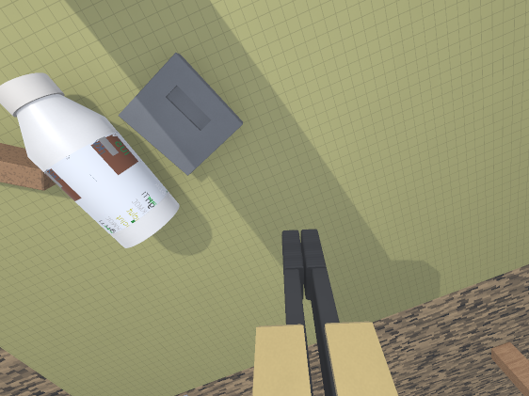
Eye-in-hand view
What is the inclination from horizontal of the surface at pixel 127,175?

Around 57 deg.

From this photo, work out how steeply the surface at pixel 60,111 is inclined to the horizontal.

Around 58 deg.

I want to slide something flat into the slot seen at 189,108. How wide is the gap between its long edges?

Around 0.5 inches.

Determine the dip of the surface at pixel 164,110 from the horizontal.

Around 0 deg.

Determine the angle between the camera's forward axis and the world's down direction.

Around 27 deg.

